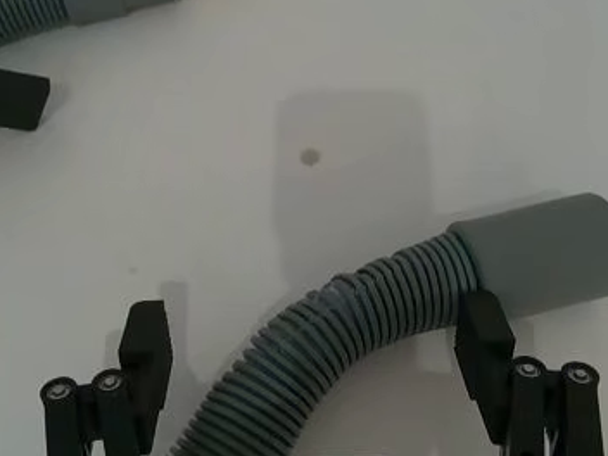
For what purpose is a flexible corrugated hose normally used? Carrying air or fluids.
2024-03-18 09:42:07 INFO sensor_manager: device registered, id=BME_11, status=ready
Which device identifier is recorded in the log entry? BME_11
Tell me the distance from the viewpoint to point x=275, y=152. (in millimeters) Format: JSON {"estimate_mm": 171}
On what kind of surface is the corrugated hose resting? A plain, pale, flat surface.
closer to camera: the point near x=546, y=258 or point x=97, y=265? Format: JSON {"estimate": "point near x=546, y=258"}
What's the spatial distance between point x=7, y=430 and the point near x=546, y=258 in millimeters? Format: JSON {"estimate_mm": 124}
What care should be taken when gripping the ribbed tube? Avoid crushing or kinking it.
